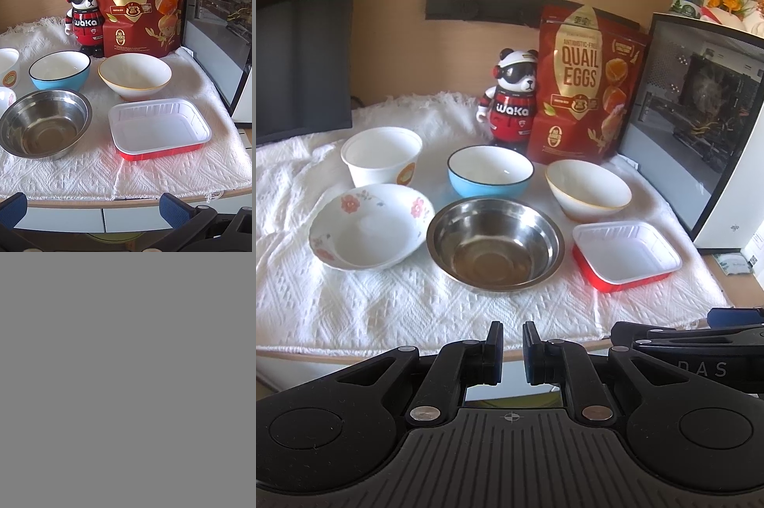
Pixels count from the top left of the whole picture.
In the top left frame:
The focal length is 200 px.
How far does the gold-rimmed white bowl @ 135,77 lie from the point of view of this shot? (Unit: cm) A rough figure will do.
47
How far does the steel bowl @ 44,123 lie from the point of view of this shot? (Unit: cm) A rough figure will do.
38
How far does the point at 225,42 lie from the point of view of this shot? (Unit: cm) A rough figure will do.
39
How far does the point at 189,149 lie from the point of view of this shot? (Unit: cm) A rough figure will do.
34
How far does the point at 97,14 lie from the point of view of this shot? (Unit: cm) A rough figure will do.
49
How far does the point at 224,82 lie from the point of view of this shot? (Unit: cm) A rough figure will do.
40
